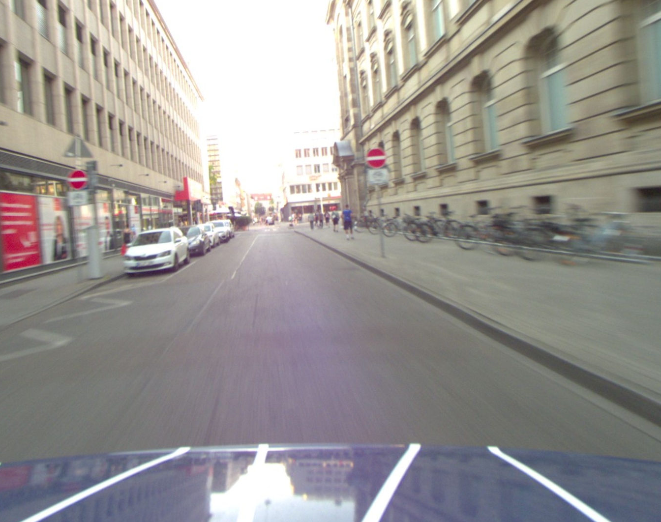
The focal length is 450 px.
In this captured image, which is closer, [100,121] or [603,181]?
[603,181]

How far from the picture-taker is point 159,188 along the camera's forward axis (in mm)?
30824

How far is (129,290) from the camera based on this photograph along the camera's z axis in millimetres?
11531

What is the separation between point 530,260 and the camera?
10434mm

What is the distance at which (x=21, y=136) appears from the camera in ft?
41.8

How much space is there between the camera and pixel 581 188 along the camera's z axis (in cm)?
1117

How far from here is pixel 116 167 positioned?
70.5ft

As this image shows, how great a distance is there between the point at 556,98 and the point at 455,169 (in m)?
5.63

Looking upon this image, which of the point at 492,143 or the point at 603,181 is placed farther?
the point at 492,143

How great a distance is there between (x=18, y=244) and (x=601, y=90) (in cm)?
1599

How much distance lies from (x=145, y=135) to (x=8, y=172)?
17370 millimetres

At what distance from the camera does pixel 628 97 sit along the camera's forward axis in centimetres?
998

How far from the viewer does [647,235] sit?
29.2 feet

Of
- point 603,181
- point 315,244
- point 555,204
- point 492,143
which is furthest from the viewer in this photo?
point 315,244

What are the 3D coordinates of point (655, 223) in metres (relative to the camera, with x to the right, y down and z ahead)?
(5.90, -0.77, 9.33)

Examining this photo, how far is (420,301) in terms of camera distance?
8132mm

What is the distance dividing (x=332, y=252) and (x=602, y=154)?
1046cm

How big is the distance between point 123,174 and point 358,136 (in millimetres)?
17798

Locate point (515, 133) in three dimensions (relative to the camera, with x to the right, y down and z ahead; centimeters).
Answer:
(530, -383, 1396)

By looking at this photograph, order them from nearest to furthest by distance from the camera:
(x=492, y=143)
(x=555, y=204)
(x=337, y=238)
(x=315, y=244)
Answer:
1. (x=555, y=204)
2. (x=492, y=143)
3. (x=315, y=244)
4. (x=337, y=238)

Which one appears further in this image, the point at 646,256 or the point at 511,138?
the point at 511,138

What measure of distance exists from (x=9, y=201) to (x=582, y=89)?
1570cm

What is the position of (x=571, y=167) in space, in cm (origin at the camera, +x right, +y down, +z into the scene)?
(575, -235, 1185)
